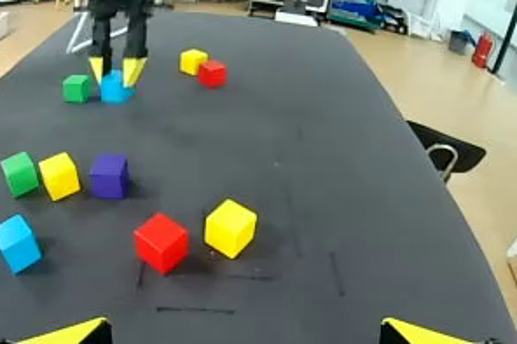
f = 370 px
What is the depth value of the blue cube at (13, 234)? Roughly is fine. 24 cm
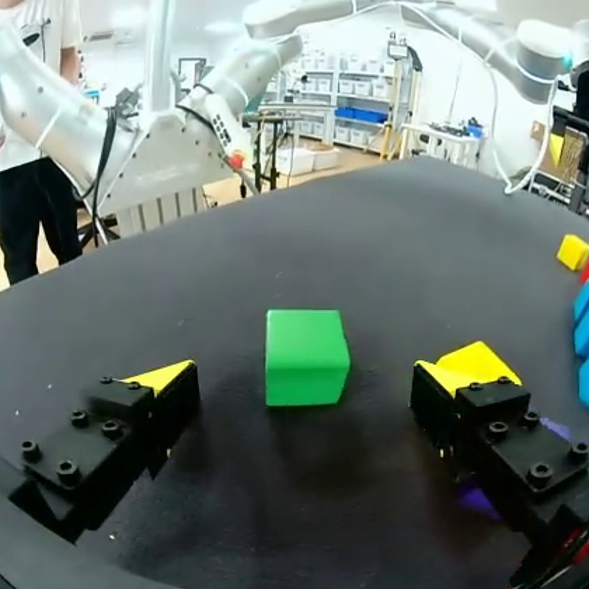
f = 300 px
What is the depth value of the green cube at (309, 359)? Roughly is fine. 10 cm
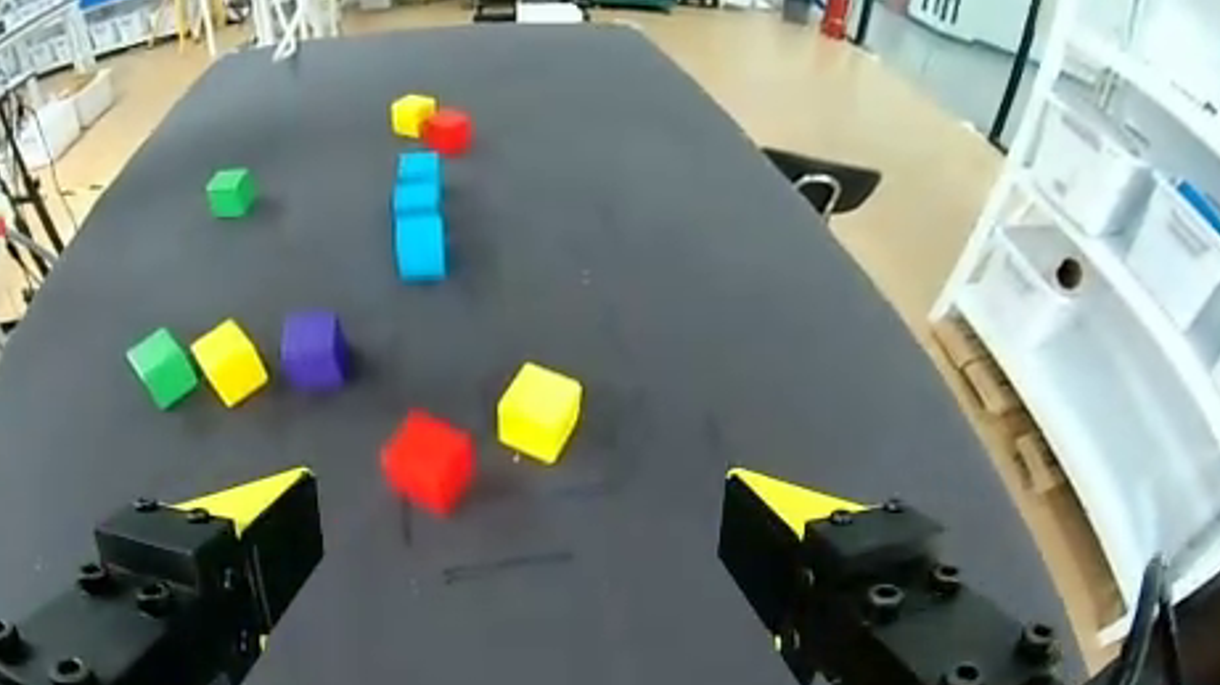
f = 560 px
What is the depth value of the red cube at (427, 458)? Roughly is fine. 23 cm
